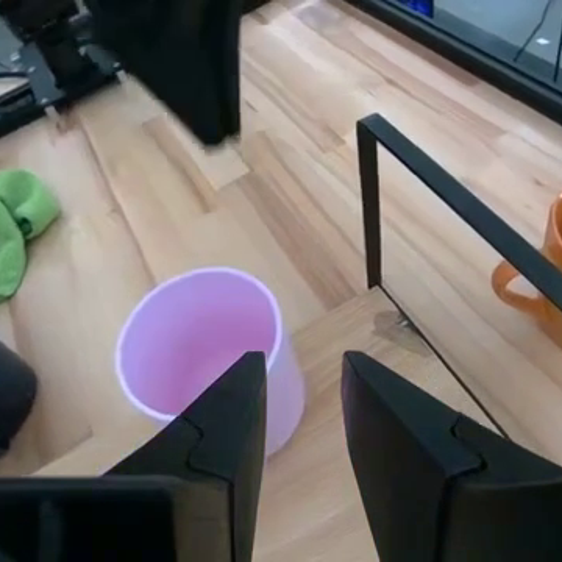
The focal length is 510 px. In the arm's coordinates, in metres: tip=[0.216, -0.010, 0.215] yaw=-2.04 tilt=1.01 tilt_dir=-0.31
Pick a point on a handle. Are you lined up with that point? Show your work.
Handle: at (528, 305)
Going straight down, the gripper lands at: (377, 550)
Offset right in the picture ≈ 0.116 m
Offset up in the picture ≈ 0.133 m
Picture right, in the arm's axes = (cos(yaw), sin(yaw)) = (cos(-2.04), sin(-2.04)) = (-0.452, -0.892)
Picture up, in the arm's axes = (-sin(yaw), cos(yaw)) = (0.892, -0.452)
Move = offset right × picture right + offset up × picture up = 0.116 × (-0.452, -0.892) + 0.133 × (0.892, -0.452) = (0.066, -0.164) m
New position = tip + move = (0.216, -0.010) + (0.066, -0.164) = (0.282, -0.174) m
Distance to move = √(0.066² + (-0.164)²) = 0.177 m
Lined up (within 0.02 m)? 0.177 ≥ 0.02, so no
